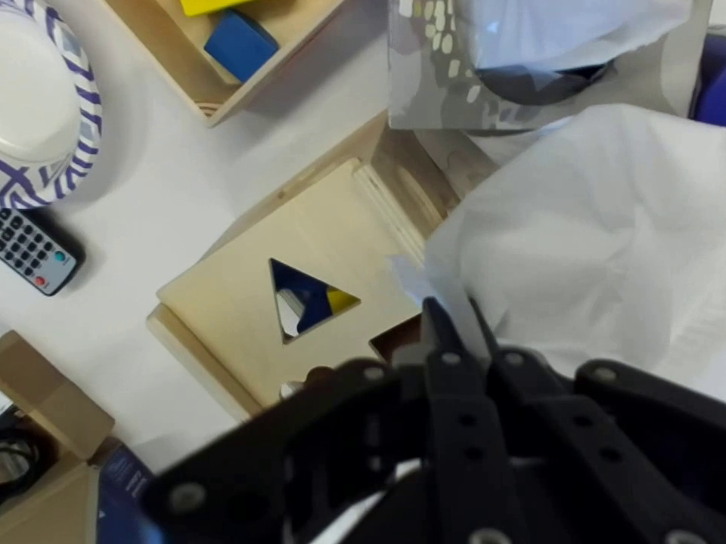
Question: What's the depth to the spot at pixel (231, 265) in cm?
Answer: about 25.7 cm

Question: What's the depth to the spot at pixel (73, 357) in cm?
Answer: about 46.3 cm

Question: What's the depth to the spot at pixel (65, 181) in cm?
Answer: about 35.5 cm

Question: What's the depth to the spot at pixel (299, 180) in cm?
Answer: about 33.8 cm

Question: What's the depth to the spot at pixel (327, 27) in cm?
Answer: about 32.7 cm

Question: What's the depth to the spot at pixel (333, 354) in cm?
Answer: about 27.2 cm

